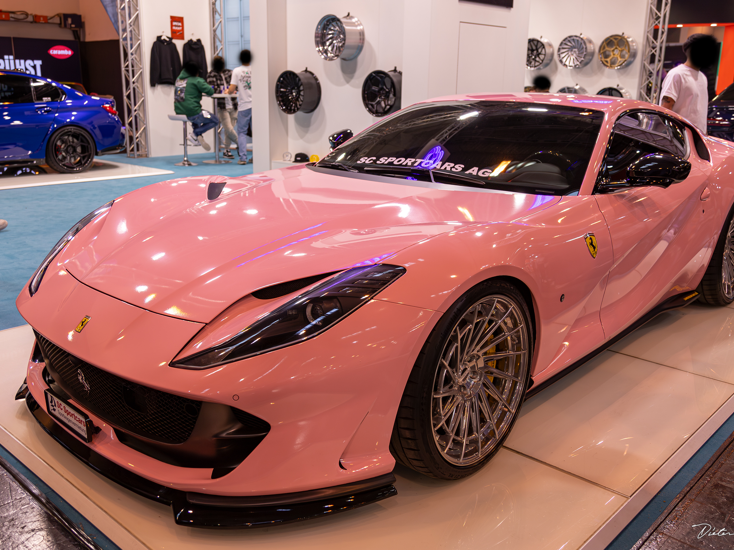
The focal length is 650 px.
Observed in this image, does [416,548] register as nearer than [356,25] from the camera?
Yes

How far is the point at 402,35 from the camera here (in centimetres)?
775

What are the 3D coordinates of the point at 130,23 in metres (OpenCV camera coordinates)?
(-3.93, -4.19, 10.81)

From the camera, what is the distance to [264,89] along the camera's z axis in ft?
29.0

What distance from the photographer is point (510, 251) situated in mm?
1921

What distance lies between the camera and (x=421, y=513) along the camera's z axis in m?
1.87

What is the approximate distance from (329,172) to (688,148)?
1852mm

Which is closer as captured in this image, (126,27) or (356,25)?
(356,25)

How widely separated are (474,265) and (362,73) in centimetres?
694

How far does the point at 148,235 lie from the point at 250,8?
7.36 metres

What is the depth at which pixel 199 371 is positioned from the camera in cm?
153

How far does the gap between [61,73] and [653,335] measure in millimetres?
14579

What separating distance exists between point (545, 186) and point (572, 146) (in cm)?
26

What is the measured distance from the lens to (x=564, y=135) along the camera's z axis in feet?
8.49

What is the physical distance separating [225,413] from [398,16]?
710 centimetres

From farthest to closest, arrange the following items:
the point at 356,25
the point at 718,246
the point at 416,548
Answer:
the point at 356,25 > the point at 718,246 > the point at 416,548

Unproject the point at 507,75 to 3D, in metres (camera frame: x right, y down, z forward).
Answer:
(1.68, -2.38, 7.69)

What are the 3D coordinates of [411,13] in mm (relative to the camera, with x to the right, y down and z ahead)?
(479, -2850, 7020)

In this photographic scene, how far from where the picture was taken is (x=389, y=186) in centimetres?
249

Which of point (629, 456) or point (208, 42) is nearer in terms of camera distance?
point (629, 456)

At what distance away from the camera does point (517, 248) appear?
1949 millimetres

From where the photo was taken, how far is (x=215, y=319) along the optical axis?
5.36 ft

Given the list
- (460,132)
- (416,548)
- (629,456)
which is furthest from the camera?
(460,132)
